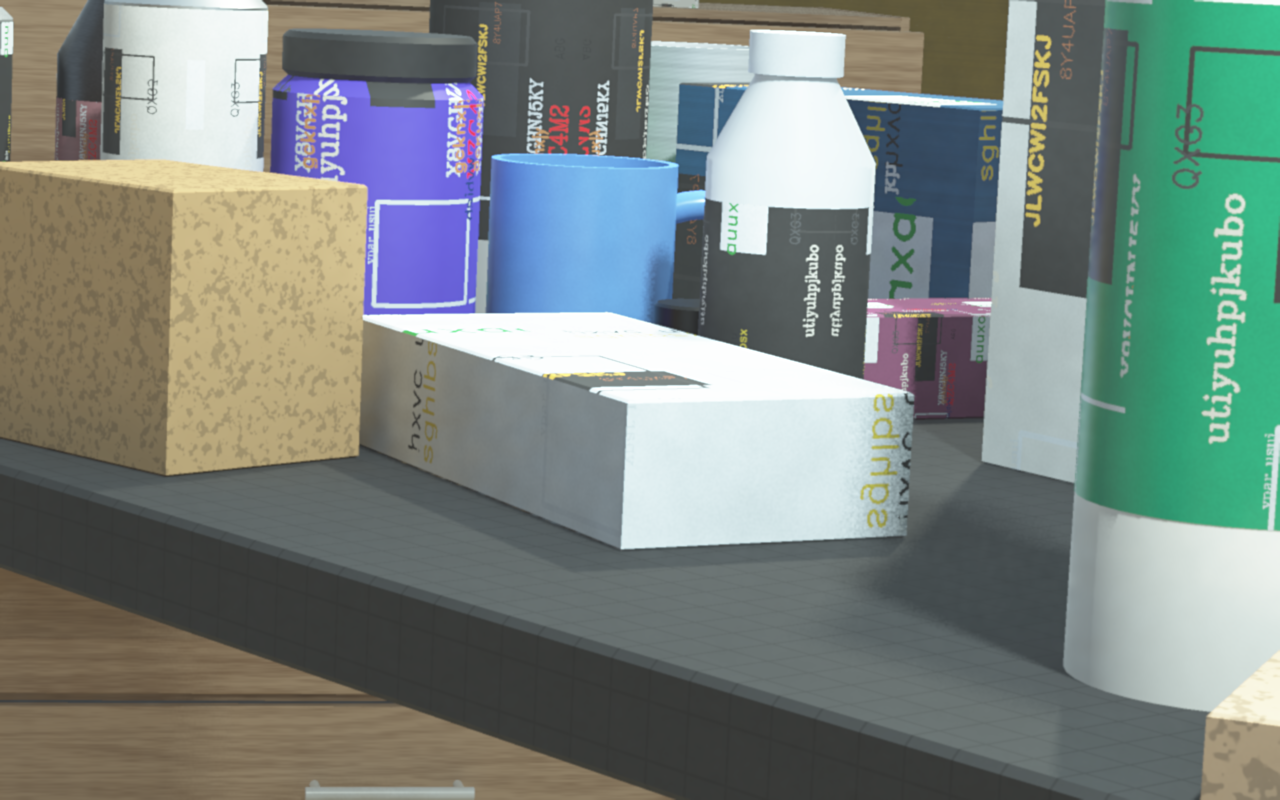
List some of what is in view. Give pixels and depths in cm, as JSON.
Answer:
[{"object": "box", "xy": [180, 314], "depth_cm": 94.0}]

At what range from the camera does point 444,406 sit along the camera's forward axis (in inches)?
37.78

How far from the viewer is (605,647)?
74.7cm

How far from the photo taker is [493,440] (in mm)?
930

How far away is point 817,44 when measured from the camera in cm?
103.0

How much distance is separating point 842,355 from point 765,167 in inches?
2.53

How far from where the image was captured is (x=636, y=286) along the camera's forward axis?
113.8 cm

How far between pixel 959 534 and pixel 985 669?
0.569 feet

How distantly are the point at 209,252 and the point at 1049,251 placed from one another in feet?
0.839

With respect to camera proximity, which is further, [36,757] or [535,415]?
[36,757]

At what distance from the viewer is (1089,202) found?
39.17 inches

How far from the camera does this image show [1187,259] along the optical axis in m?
0.700

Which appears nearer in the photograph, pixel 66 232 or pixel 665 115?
pixel 66 232

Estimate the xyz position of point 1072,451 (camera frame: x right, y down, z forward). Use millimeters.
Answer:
(131, 16, 1006)

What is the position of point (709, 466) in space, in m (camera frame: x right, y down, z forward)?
(0.018, 0.017, 0.870)

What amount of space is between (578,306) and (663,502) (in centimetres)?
27.5

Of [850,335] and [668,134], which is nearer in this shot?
[850,335]

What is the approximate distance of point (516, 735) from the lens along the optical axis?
0.771 m
